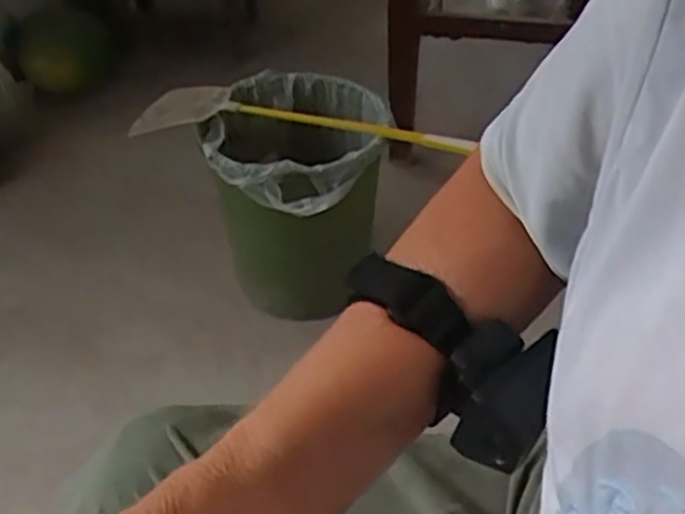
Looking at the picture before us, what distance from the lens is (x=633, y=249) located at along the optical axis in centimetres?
24.0

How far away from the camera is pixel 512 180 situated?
332 millimetres

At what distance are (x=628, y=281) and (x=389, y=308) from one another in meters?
0.110

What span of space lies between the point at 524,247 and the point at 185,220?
1.119m

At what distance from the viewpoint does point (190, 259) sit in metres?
1.497

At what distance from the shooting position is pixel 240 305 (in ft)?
3.785

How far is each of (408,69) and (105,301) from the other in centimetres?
77.8

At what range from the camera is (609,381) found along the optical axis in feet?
0.766

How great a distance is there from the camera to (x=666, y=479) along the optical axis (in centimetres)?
21.5

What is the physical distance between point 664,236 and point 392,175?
1.217 metres

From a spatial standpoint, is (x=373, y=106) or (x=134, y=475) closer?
(x=134, y=475)

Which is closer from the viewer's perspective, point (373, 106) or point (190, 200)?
point (373, 106)

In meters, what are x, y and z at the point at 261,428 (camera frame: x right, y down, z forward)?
(-0.032, 0.067, 0.287)

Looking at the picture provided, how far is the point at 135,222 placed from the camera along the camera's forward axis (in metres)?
1.369

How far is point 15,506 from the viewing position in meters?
0.928

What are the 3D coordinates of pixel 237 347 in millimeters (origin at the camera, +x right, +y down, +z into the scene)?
(-156, 134, 1083)

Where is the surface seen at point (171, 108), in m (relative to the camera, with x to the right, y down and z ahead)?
(-0.260, -0.224, 1.107)

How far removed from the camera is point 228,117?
1043 millimetres

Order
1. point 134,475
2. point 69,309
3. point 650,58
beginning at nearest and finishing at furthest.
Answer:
point 650,58, point 134,475, point 69,309

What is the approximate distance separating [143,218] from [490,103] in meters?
0.715

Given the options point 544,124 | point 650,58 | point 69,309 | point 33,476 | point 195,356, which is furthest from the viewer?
point 69,309

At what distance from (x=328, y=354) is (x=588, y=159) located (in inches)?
5.27
